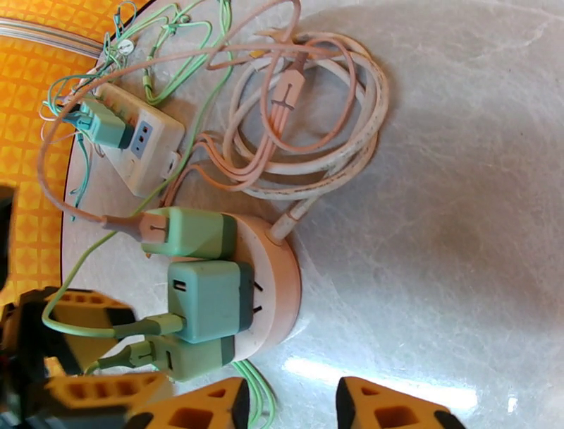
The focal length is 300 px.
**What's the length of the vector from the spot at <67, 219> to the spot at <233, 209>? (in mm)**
506 millimeters

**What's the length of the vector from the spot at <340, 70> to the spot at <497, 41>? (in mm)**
113 millimeters

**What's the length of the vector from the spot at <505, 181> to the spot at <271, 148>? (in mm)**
138 millimeters

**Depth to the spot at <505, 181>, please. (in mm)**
125 millimeters

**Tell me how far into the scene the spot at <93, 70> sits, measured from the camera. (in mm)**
352 millimeters

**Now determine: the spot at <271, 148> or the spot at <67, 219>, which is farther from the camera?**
The spot at <67, 219>

